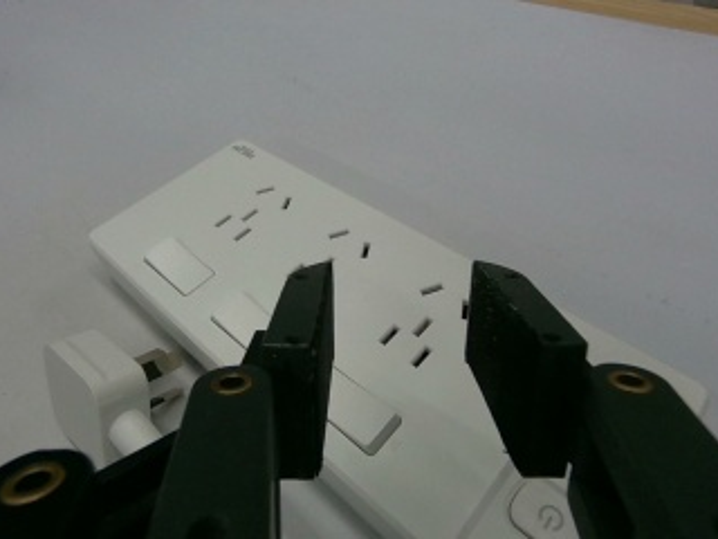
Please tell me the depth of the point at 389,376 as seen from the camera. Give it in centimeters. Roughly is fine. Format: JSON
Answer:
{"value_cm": 15}
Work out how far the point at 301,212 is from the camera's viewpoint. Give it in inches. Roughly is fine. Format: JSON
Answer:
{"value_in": 8}
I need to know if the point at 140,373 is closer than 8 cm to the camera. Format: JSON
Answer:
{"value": false}
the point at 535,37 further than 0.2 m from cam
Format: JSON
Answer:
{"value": true}
